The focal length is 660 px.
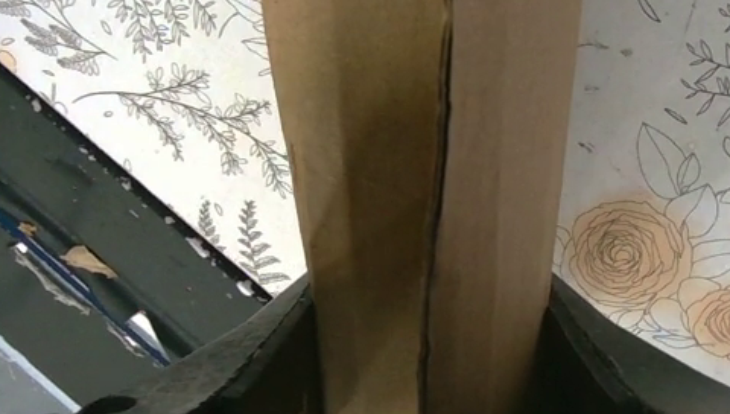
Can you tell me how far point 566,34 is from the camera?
0.10 meters

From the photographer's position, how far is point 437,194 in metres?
0.10

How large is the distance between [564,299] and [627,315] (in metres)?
0.12

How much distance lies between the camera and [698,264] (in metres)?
0.20

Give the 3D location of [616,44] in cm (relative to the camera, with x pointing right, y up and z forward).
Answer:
(7.6, 4.9, 19.0)

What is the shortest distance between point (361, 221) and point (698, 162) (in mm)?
133

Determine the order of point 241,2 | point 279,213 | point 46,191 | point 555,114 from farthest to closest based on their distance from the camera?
1. point 46,191
2. point 279,213
3. point 241,2
4. point 555,114

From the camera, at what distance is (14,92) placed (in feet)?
0.93

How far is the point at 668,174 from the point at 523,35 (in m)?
0.13

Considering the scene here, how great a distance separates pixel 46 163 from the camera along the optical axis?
291 millimetres

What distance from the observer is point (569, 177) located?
0.683 feet

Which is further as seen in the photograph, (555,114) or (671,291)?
(671,291)

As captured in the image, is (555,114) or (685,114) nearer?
(555,114)

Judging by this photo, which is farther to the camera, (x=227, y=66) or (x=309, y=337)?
(x=227, y=66)

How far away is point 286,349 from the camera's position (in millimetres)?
101

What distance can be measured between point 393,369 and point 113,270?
0.685 feet

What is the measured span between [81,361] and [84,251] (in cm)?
5.7

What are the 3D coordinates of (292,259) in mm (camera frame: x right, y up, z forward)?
(-27, -20, 260)

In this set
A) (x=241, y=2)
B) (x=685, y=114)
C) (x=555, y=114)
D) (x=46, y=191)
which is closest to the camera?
(x=555, y=114)

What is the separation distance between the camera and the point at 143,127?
0.27m

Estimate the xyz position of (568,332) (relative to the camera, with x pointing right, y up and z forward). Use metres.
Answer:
(0.032, -0.020, 0.101)

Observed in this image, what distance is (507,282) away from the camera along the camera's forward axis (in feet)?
0.34

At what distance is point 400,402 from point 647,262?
12.0cm
